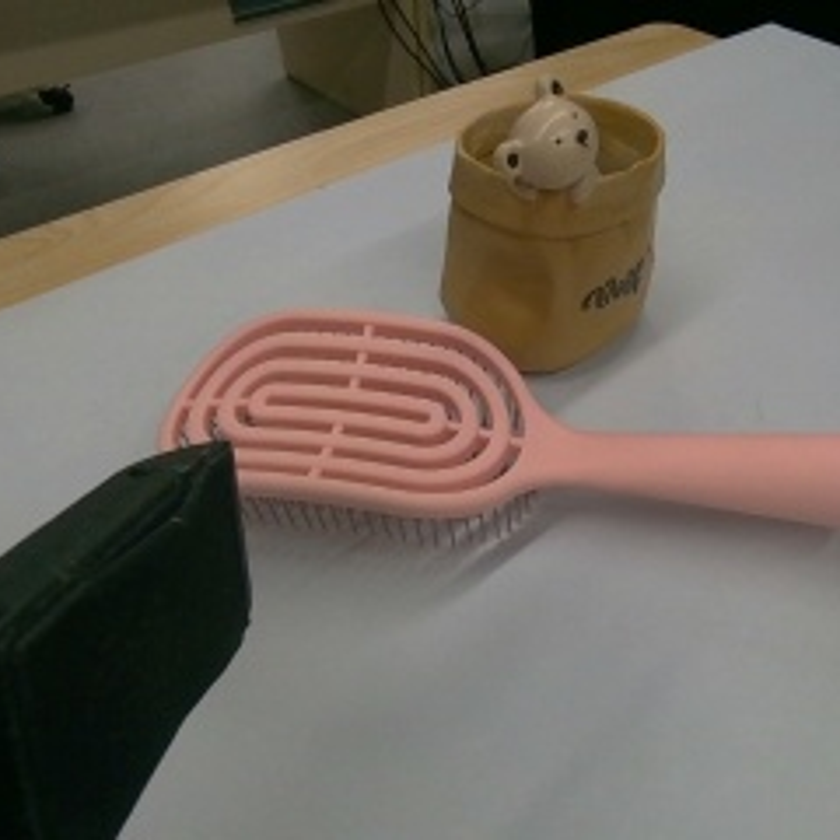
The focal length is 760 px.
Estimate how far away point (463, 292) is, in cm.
28.2
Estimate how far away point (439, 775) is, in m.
0.189
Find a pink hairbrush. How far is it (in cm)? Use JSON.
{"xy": [376, 411], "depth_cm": 23.3}
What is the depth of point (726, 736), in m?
0.197
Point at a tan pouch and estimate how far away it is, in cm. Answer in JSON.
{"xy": [551, 257], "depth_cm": 25.6}
